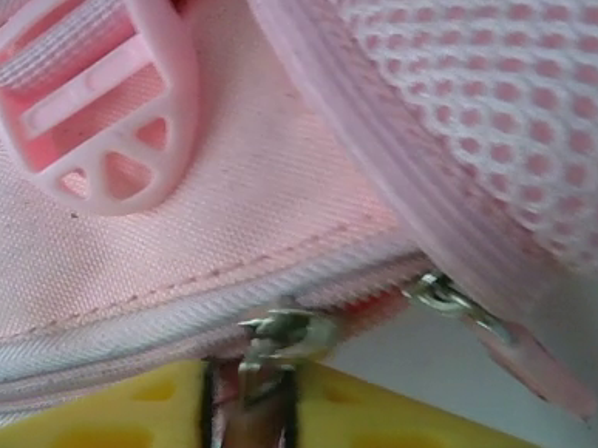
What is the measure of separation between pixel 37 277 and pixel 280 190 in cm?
4.8

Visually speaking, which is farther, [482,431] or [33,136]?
[33,136]

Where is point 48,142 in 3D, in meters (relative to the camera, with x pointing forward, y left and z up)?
(0.097, 0.042, 0.013)

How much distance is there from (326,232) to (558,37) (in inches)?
1.55

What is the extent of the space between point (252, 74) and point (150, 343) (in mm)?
48

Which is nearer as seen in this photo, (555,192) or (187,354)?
(555,192)

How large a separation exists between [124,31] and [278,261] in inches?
1.74

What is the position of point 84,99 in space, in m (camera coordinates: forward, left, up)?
(0.095, 0.035, 0.020)

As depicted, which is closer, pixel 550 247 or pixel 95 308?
pixel 550 247

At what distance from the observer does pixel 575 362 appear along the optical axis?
0.624ft

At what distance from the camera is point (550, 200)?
80 millimetres

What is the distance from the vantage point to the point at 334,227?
8.9 cm

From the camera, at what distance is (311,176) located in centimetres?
9.3

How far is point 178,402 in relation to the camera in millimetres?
77

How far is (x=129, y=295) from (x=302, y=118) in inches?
1.64

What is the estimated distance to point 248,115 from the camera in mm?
99

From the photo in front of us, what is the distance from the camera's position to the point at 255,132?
0.321 feet

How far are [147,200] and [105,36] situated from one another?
28 millimetres

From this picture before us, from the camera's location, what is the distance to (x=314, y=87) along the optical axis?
0.288 feet

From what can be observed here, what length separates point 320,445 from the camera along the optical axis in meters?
0.07

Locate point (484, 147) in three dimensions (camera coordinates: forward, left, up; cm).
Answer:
(8.0, -2.4, 1.0)
